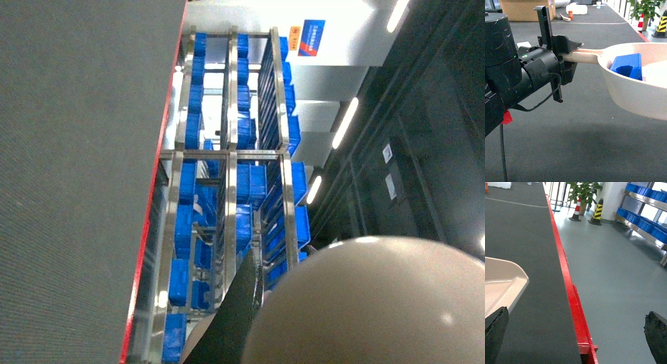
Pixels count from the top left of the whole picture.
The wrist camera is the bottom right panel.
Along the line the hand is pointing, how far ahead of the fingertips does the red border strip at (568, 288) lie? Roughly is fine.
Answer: Around 14 inches.
